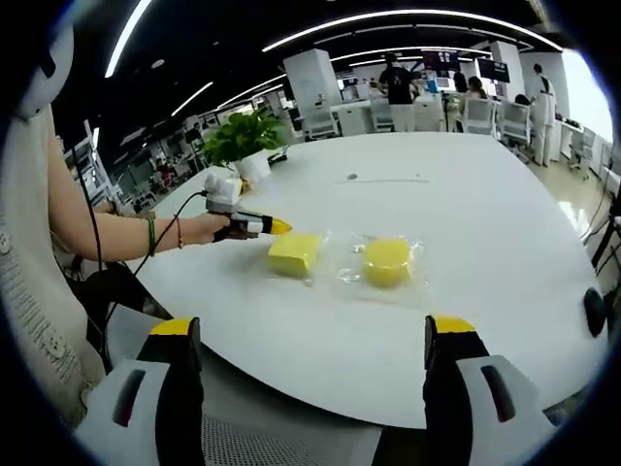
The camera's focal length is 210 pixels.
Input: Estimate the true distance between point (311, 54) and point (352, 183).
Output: About 5374 millimetres, straight-line.
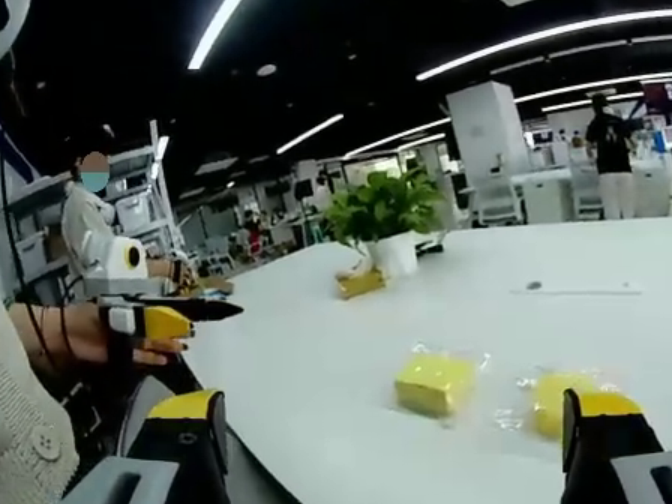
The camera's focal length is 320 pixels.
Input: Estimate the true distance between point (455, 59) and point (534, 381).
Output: About 4496 millimetres, straight-line.
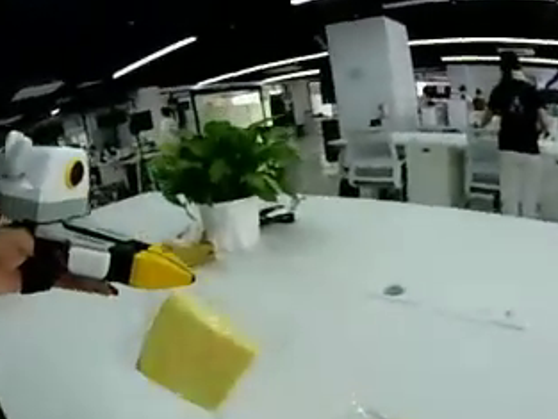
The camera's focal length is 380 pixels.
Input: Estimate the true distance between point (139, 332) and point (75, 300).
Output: About 275 millimetres, straight-line.
